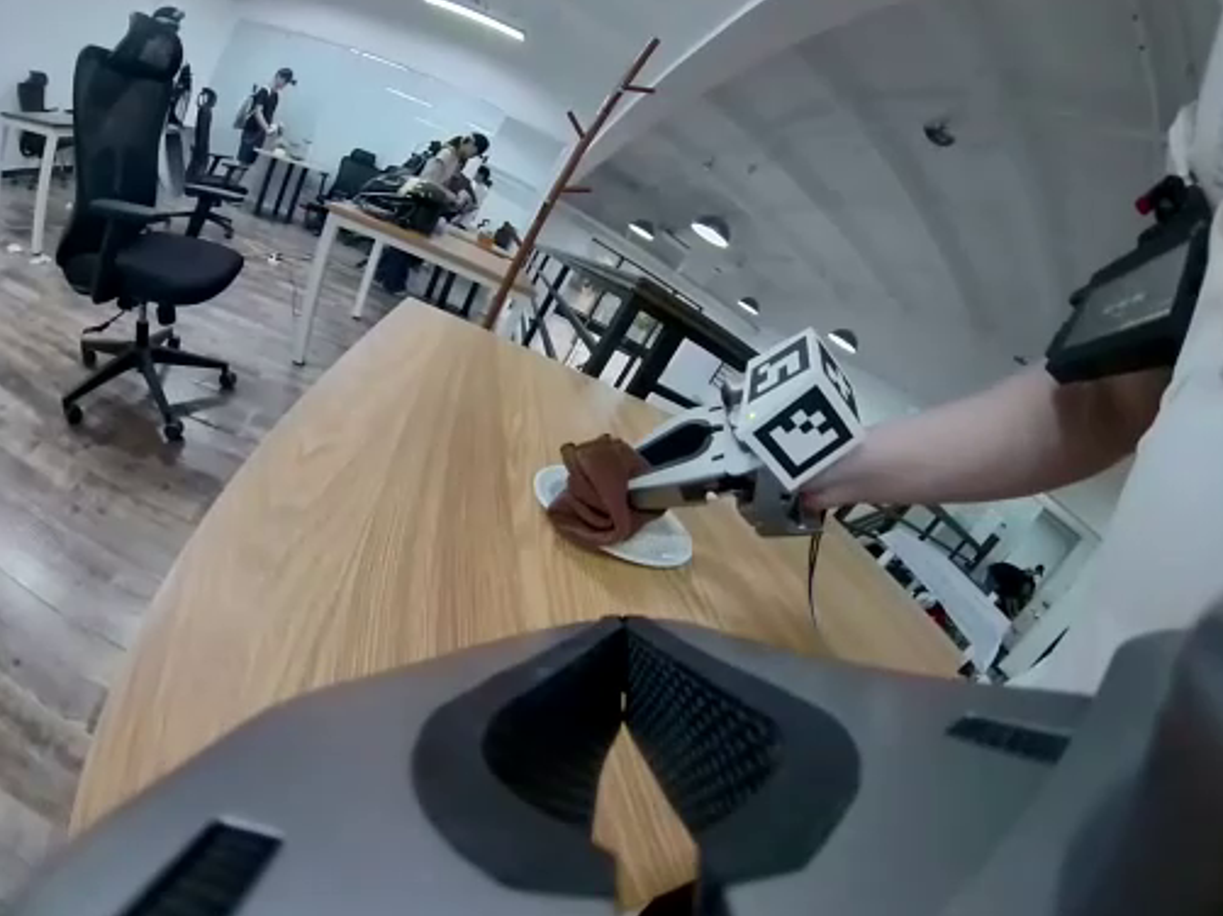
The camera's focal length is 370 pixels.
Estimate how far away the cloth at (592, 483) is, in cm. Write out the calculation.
Actual size: about 8.6 cm
Edge pixels: (581, 441), (610, 546)
Size in pixels = sqrt((610 - 581)^2 + (546 - 441)^2) = 109 px
Distance = focal length * actual size / size in pixels = 370 * 8.6 / 109 = 29.2 cm
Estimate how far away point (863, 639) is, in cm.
42.0
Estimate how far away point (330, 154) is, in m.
3.479
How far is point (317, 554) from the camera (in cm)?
16.9
